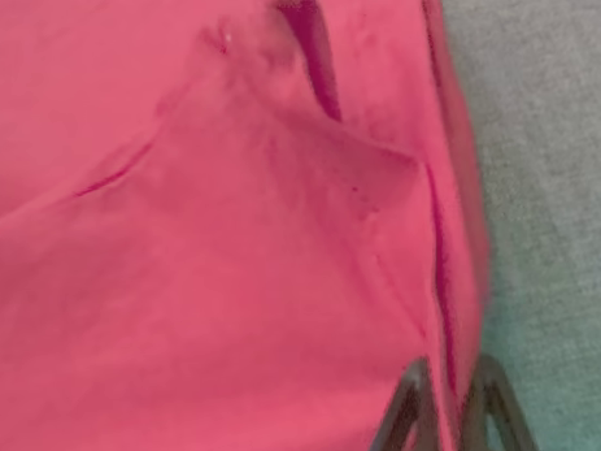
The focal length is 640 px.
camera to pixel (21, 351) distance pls 0.144 m
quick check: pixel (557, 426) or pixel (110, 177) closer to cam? pixel (557, 426)
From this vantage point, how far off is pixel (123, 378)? 0.133 m
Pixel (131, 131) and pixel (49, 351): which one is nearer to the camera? pixel (49, 351)
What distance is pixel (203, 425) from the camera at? 0.124 m
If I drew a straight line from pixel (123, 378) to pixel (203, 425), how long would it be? 0.020 m
